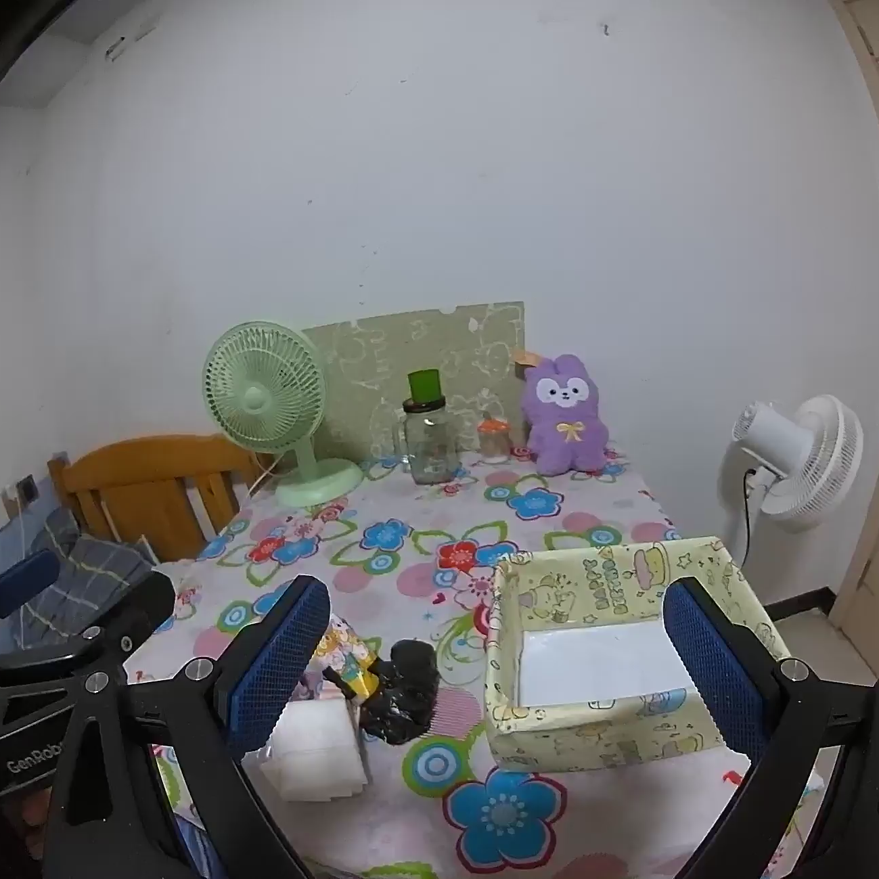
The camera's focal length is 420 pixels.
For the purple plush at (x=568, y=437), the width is 12.2 centimetres.
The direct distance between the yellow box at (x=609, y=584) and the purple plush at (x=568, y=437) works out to 37.2 centimetres.
